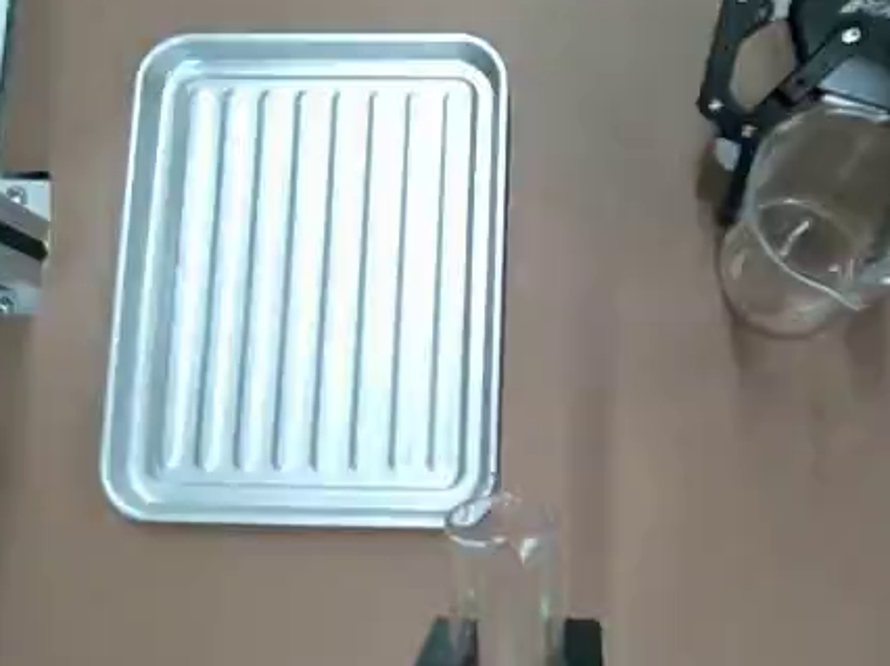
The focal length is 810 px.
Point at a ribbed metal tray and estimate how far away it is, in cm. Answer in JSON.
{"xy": [303, 362], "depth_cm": 41.8}
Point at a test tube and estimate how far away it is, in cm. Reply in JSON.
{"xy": [504, 535], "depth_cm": 13.6}
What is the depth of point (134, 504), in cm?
40.3
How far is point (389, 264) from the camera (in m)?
0.42
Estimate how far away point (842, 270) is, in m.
0.41
